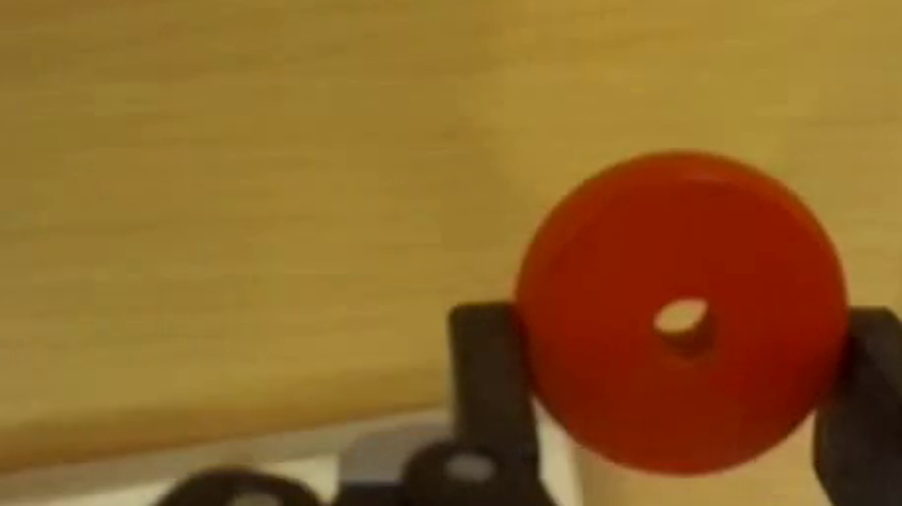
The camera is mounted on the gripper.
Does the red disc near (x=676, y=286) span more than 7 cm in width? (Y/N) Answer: N.
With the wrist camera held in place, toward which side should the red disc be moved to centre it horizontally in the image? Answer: left
